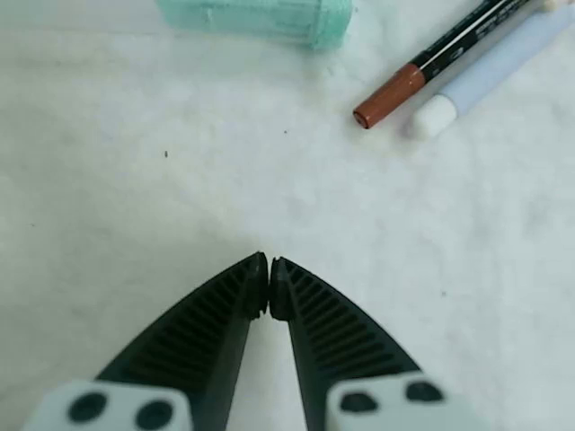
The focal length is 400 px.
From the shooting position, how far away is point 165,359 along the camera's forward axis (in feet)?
0.293

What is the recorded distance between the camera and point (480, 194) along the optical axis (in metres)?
0.153

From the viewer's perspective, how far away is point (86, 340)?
144 mm

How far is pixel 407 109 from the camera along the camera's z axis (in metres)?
0.157

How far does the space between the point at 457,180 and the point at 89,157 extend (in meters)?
0.139

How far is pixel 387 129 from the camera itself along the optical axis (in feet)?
0.511

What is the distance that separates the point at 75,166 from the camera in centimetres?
15.2

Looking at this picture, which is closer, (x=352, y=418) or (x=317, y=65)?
(x=352, y=418)

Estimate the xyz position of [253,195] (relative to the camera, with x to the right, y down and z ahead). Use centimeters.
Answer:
(-1.6, -0.8, 15.2)

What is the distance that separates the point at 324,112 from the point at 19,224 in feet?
0.396

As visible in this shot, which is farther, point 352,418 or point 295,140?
point 295,140

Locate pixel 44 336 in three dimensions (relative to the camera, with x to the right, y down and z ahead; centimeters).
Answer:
(-8.9, 4.3, 14.4)

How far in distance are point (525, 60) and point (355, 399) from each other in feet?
0.457

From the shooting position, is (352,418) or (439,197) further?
(439,197)

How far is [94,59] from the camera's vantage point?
15.8 centimetres

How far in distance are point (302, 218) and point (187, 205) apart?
43 mm

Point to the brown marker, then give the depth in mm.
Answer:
(439,58), 147 mm

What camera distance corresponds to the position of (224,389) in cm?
9.4
